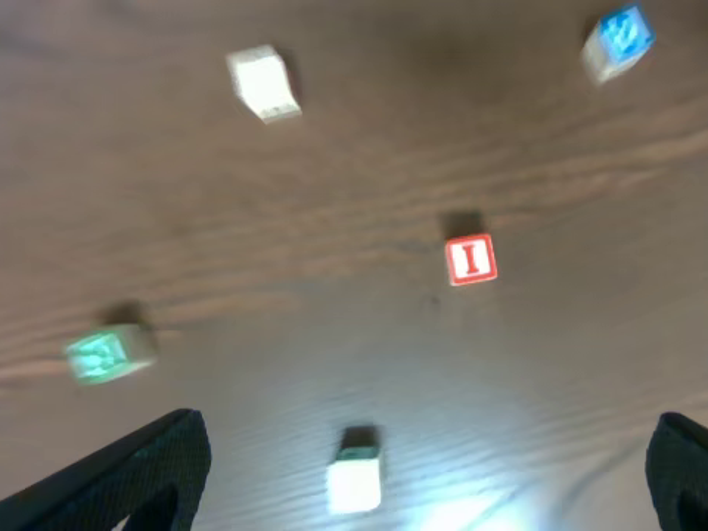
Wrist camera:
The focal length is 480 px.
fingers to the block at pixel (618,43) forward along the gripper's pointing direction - 28.7 cm.
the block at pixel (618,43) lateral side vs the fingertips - Right.
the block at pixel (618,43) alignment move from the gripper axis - 13.2 cm to the right and 6.6 cm up.
